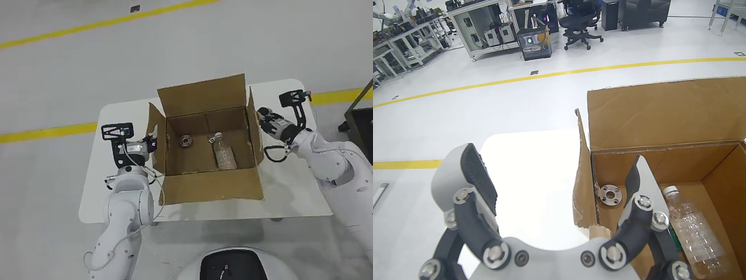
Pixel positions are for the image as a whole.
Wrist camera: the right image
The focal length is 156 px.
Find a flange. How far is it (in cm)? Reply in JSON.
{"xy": [610, 196], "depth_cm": 40.5}
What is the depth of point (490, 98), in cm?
201.7
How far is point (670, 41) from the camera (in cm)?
233.4
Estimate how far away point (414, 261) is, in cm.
94.2
